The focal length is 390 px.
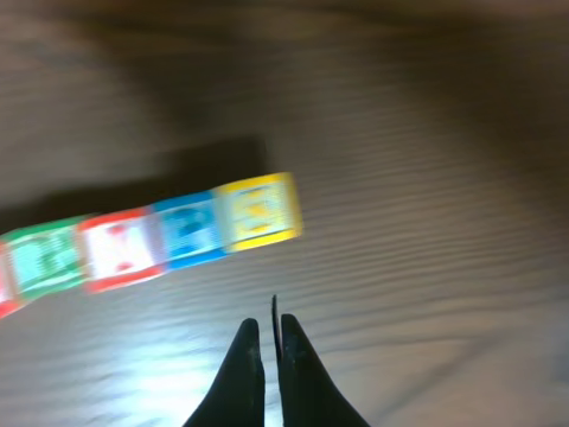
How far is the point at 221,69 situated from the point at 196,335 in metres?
0.137

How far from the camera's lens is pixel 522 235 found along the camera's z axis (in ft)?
0.774

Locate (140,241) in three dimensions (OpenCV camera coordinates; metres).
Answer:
(-0.061, 0.012, 0.160)

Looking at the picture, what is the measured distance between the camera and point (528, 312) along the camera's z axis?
0.785ft

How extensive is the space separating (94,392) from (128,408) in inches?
0.76

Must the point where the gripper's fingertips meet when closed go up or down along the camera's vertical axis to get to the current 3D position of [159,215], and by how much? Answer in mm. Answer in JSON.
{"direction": "up", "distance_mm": 34}

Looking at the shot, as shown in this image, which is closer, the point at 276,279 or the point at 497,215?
the point at 276,279

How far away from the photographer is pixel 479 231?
0.230m

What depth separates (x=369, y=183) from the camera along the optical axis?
0.214m

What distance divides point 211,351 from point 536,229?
20.2 cm

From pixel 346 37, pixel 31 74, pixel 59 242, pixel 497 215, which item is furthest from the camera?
pixel 497 215

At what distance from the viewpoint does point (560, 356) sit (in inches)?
9.66

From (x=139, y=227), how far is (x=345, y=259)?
110 millimetres

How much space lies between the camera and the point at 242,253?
7.89 inches

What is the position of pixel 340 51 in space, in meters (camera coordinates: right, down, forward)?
(0.030, -0.087, 0.207)

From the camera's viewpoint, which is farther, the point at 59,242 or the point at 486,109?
the point at 486,109

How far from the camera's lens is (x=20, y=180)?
0.577ft

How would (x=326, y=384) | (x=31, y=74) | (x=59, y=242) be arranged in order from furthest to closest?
(x=31, y=74) > (x=59, y=242) > (x=326, y=384)

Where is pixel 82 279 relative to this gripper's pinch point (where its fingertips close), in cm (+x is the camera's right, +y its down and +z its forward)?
(-7.8, -0.7, 6.1)

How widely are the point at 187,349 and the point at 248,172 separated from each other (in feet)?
0.318

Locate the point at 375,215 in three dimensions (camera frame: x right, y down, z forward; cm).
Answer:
(5.0, 0.1, 21.5)

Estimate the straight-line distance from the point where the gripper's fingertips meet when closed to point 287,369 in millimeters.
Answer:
26

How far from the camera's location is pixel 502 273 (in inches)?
9.22

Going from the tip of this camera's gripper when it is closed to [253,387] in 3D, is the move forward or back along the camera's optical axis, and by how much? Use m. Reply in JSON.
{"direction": "back", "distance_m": 0.030}

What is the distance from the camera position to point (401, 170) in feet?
0.713

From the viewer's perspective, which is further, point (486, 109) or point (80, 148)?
point (486, 109)

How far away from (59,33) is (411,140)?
0.189 metres
